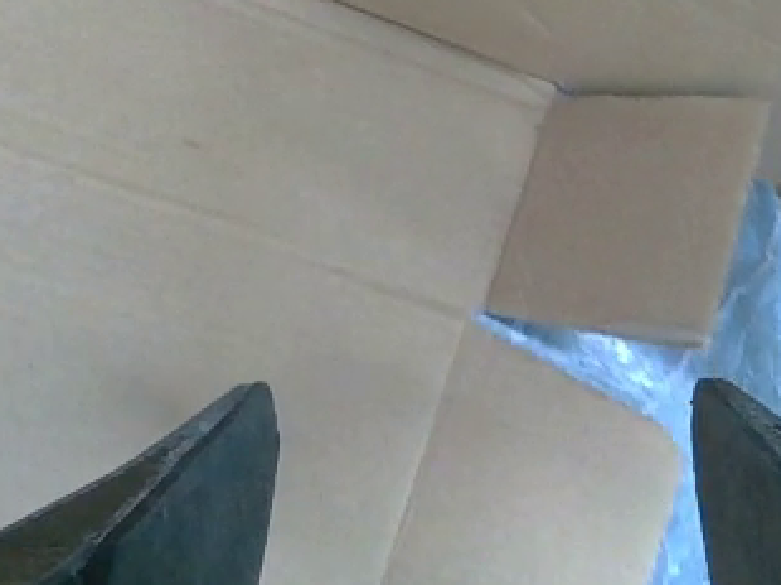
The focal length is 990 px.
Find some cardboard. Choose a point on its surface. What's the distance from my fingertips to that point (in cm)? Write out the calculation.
Where the fingertips would meet: pixel (470, 405), depth ≈ 14.9 cm
Cardboard: pixel (618, 243), depth ≈ 21.6 cm
Forward = object depth - fingertip depth = 21.6 - 14.9 = 6.7 cm
Right of the fingertips ≈ 3.1 cm
Down from the fingertips ≈ -2.7 cm
Straight-line distance = √(forward² + right² + down²) = √(6.7² + 3.1² + (-2.7)²) = 7.9 cm
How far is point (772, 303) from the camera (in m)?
0.247
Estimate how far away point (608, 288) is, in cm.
21.4
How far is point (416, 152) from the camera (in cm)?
23.2
